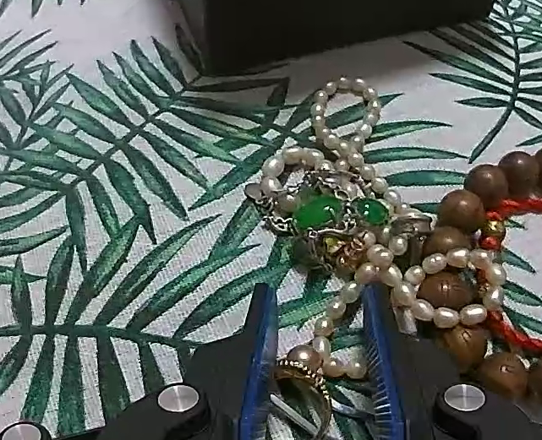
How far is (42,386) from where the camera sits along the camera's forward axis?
0.402ft

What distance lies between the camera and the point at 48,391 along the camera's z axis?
0.400ft

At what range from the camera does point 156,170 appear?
0.520 feet

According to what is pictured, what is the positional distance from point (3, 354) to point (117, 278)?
4.0 cm

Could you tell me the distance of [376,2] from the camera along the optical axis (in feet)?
0.57

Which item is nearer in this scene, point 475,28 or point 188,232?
point 188,232

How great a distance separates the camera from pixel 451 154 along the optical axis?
0.539 ft

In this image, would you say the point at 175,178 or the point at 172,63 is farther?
the point at 172,63

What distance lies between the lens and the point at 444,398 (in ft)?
0.25

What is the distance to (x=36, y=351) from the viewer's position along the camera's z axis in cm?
12.7

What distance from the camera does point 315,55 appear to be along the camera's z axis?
0.19m

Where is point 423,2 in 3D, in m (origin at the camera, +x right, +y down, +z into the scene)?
(0.058, -0.083, 0.181)

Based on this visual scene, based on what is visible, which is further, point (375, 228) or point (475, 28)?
point (475, 28)

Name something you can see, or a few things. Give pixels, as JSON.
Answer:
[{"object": "wooden bead bracelet", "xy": [527, 280]}, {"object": "gold ring", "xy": [308, 381]}]

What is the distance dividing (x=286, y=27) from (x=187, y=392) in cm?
13.0

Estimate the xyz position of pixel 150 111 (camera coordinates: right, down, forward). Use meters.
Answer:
(-0.041, -0.036, 0.171)

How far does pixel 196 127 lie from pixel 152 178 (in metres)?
0.02

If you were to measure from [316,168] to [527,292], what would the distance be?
7.4cm
